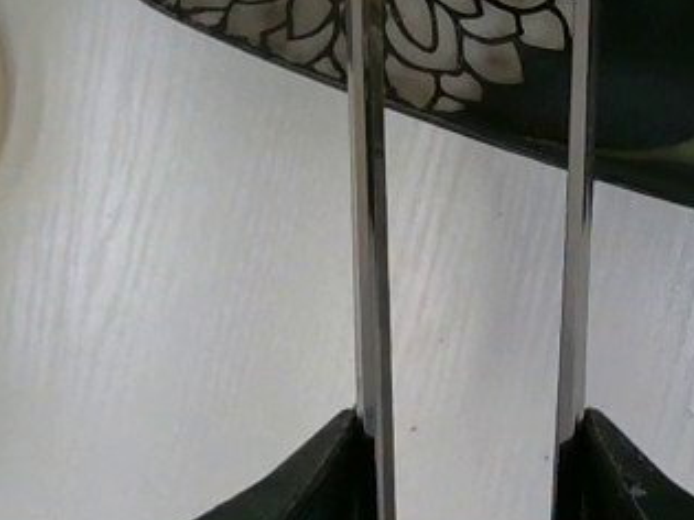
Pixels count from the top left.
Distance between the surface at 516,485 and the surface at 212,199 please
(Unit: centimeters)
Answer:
12.6
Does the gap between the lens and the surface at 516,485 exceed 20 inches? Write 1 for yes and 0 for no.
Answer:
0
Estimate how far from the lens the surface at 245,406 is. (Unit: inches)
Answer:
10.8
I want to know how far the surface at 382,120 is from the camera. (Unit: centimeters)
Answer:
25.3
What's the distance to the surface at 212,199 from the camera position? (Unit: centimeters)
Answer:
26.9
